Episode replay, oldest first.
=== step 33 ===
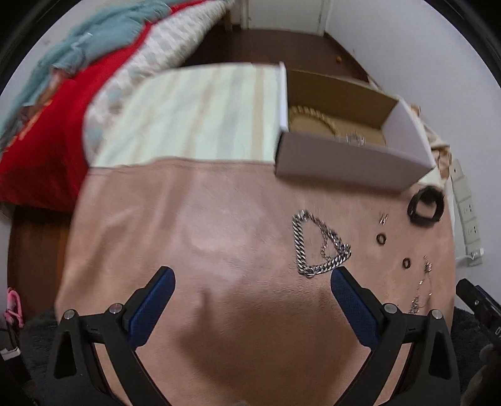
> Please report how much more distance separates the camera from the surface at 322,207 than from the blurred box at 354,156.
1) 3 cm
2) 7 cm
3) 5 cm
3)
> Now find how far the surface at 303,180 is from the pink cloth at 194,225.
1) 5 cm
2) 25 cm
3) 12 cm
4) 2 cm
3)
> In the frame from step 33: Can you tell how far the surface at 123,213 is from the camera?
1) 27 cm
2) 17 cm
2)
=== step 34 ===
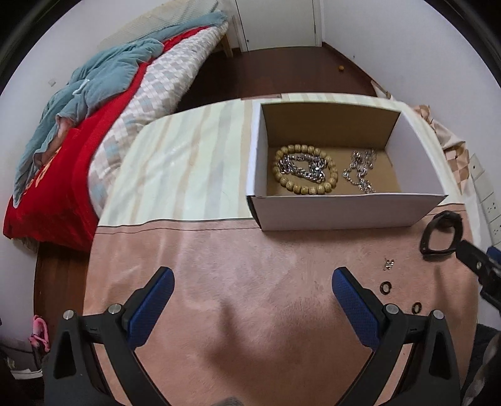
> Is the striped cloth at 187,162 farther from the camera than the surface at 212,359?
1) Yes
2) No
1)
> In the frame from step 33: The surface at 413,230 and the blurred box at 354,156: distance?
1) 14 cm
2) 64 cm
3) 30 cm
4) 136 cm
1)
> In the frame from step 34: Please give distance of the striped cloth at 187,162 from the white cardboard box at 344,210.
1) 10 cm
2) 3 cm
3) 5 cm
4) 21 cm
4)
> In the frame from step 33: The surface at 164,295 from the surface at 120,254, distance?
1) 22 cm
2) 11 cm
2)
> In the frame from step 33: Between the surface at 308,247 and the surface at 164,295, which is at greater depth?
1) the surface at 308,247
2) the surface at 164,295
1)
